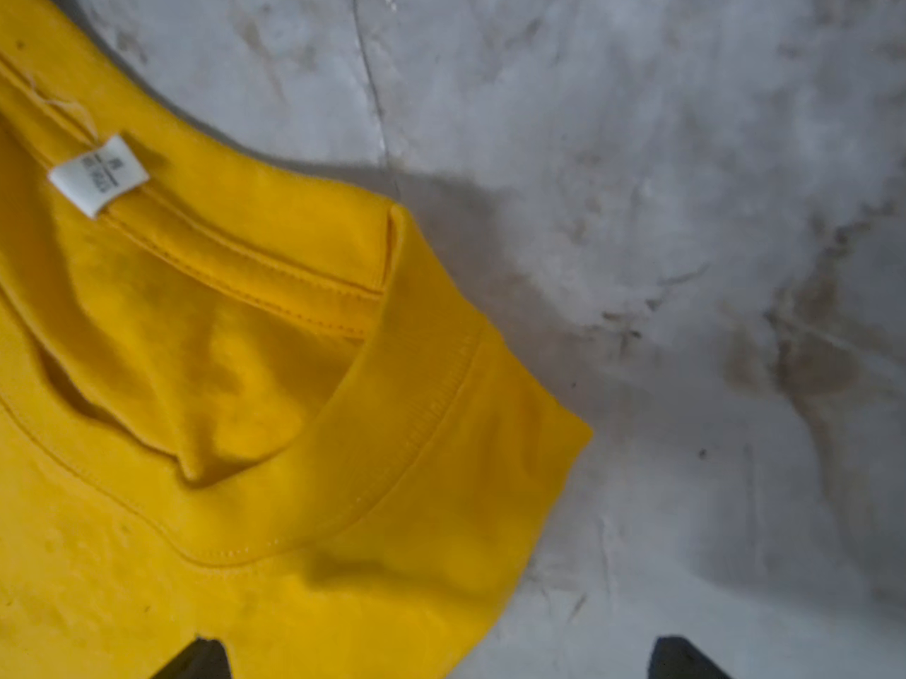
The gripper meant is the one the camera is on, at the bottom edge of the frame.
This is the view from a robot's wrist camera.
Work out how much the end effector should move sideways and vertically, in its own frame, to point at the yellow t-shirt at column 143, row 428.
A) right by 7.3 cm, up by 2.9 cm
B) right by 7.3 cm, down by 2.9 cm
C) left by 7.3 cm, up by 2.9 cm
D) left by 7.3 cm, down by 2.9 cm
C)
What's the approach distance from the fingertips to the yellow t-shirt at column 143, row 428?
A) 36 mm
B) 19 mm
A)
